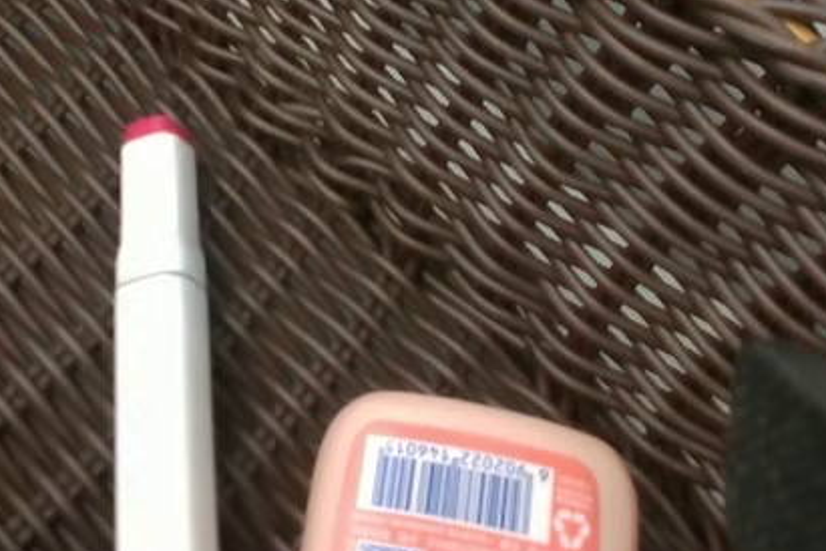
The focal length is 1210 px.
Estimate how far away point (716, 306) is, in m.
0.22
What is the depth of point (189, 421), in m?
0.22
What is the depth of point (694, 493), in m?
0.11
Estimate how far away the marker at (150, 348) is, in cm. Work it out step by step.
Physical span ≈ 1.8 cm
Edges: (114, 349), (210, 347)
Span in pixels = √((210 − 114)² + (349 − 347)²) = 96 px
Depth = focal length × physical span ÷ span in pixels = 1210 × 1.8 ÷ 96 = 22.7 cm
